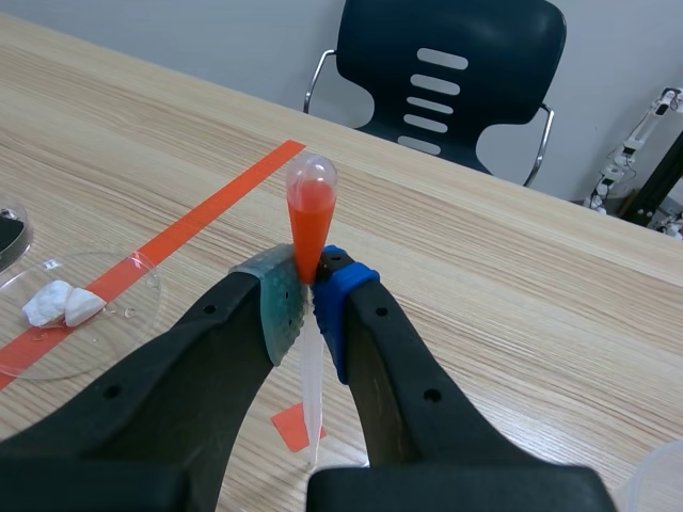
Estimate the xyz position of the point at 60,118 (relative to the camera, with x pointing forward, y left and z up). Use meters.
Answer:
(0.378, 0.264, 0.124)

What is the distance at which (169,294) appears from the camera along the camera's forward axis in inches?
9.79

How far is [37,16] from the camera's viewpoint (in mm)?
836

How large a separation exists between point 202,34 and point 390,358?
104.0cm

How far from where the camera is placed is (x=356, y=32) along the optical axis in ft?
2.79

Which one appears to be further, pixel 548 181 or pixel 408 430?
pixel 548 181

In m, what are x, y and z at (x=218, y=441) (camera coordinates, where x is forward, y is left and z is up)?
(0.087, 0.027, -0.039)

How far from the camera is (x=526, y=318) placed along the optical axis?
0.27 metres

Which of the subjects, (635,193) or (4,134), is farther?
(635,193)

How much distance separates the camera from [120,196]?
12.17 inches

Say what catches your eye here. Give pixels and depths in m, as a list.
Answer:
- pipette (310, 219): 0.094 m

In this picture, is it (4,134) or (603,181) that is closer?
(4,134)

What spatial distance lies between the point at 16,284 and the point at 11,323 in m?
0.03

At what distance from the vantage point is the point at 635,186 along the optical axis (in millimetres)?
1495

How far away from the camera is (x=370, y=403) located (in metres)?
0.08

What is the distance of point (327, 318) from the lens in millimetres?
107

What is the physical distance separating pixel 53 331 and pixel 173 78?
0.35 meters

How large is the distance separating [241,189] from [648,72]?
1419mm
